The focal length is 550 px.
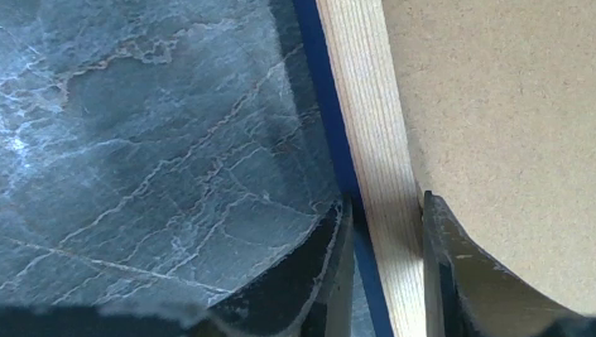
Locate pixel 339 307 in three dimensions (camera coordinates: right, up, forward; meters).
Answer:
(0.006, -0.020, 0.079)

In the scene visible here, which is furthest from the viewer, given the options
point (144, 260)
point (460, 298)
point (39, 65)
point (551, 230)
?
point (551, 230)

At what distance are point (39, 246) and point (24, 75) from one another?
0.128 feet

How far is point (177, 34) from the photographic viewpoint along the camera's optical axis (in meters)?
0.128

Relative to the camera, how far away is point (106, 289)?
0.144 m

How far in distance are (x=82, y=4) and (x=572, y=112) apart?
0.453 feet

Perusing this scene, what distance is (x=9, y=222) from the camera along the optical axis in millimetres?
132

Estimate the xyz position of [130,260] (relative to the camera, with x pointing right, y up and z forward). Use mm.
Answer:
(-39, -22, 143)

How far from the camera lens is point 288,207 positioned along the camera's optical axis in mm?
151

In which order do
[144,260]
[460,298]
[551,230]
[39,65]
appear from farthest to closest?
[551,230], [144,260], [39,65], [460,298]

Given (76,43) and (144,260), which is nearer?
(76,43)

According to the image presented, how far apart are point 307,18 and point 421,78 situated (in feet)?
0.117

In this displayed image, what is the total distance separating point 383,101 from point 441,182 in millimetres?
39

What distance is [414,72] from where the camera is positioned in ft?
0.464

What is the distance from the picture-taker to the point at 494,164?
15.9cm

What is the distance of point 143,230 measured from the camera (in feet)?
0.464

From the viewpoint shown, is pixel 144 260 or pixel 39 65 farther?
pixel 144 260

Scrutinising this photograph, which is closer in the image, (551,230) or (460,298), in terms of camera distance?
(460,298)

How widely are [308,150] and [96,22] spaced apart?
0.188 ft

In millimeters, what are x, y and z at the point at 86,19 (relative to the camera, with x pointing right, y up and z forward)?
(-43, 31, 123)

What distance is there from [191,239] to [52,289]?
0.032m

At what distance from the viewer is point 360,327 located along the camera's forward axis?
67 millimetres

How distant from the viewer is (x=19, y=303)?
0.455 feet
